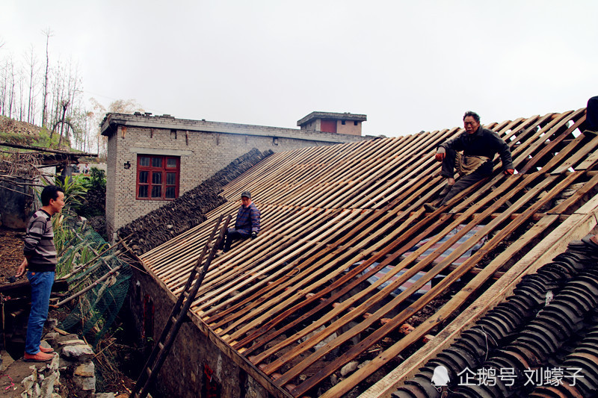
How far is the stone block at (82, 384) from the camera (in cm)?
589.5
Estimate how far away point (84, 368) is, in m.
5.984
